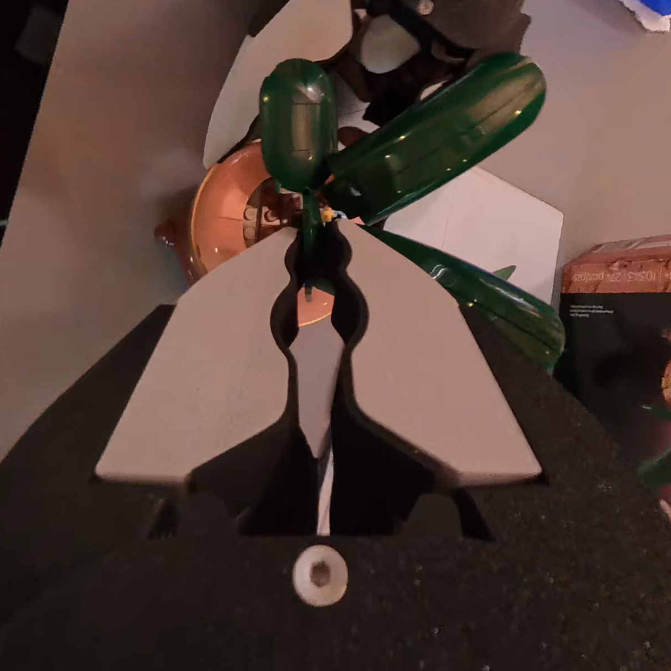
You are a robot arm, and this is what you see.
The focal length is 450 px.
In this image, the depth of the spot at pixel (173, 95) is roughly 22 centimetres.
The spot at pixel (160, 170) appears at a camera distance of 22 centimetres.
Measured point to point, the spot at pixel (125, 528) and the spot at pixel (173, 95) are 23 centimetres apart.
